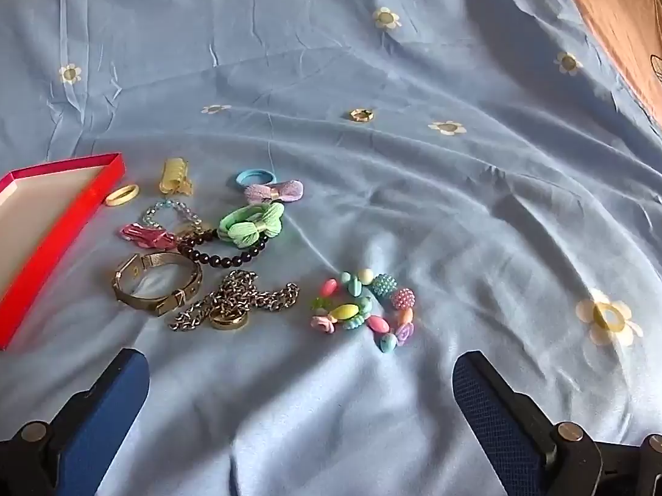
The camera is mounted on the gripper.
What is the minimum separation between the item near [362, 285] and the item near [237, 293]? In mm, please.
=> 14 mm
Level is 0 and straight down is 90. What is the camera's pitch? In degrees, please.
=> 39 degrees
